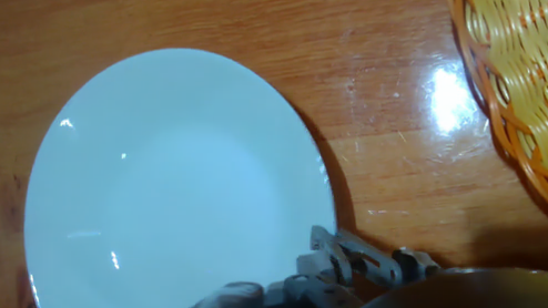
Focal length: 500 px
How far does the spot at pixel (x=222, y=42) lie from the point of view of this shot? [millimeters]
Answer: It's roughly 306 mm from the lens.
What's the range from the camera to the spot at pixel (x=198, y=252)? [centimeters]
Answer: It's about 30.4 cm away.
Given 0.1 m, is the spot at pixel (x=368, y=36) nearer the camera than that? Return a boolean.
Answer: false
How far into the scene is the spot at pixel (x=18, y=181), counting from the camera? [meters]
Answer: It's about 0.364 m away.
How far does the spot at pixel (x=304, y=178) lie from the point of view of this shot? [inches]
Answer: Estimated at 10.5 in.
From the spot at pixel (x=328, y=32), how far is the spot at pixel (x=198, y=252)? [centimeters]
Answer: About 15.1 cm, straight-line.
